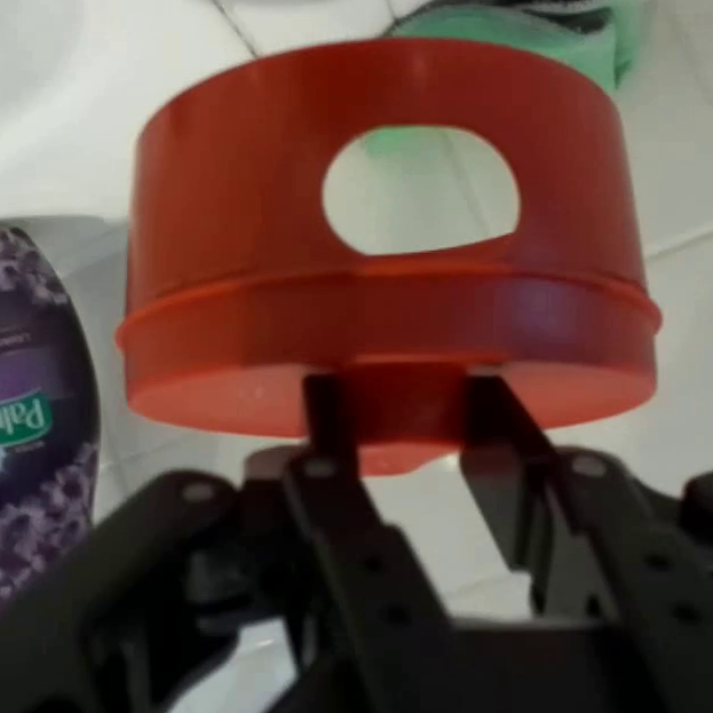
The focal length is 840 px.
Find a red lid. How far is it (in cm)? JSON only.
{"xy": [262, 307], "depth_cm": 14.0}
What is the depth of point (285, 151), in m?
0.14
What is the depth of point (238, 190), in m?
0.14
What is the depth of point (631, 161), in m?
0.37
